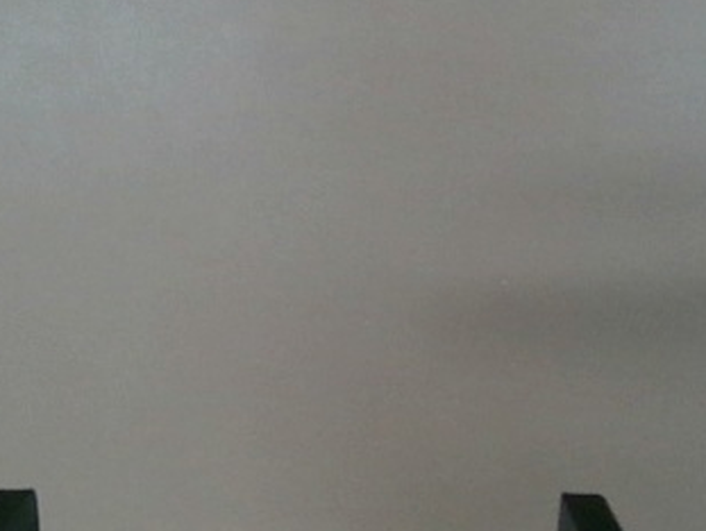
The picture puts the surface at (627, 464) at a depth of 64.2 centimeters.
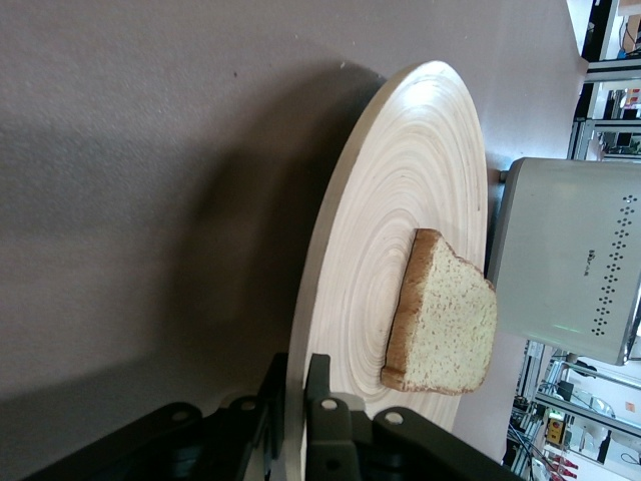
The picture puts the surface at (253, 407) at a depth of 11.8 centimeters.
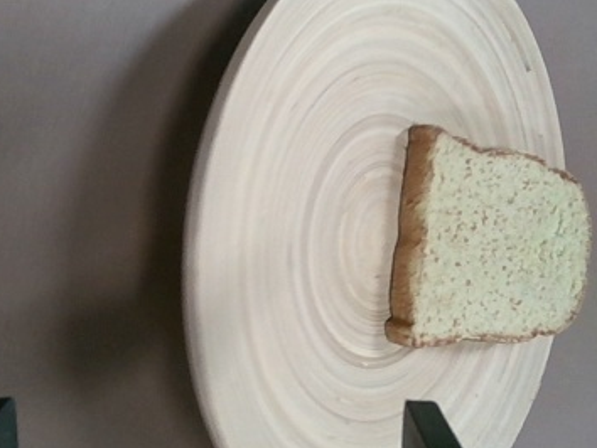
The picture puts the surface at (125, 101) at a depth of 24.6 centimeters.
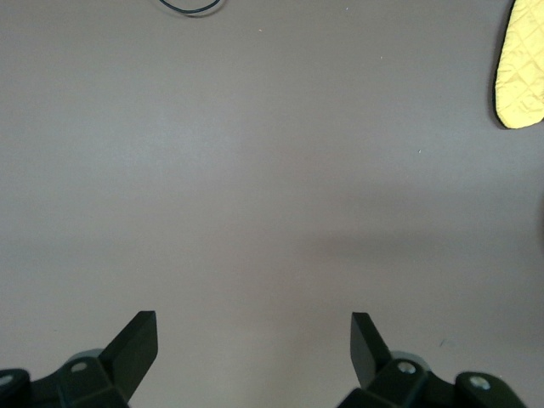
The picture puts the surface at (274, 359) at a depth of 64.7 centimeters.
